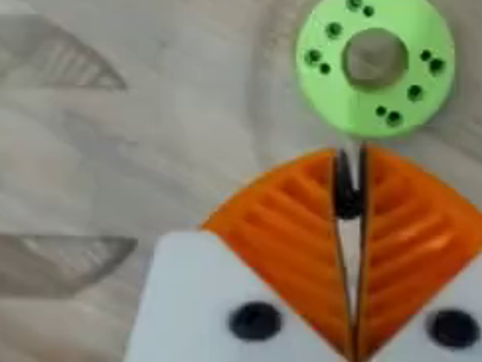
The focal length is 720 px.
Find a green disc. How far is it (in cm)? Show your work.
Location: (378, 105)
Endpoints: (319, 2), (432, 116)
Span in the image = √((432 − 319)² + (116 − 2)²) = 161 px
True span ≈ 9.1 cm
Depth = focal length × true span ÷ span in the image = 720 × 9.1 ÷ 161 = 40.7 cm
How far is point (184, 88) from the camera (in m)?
0.437
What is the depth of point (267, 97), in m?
0.437
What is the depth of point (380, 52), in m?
0.424
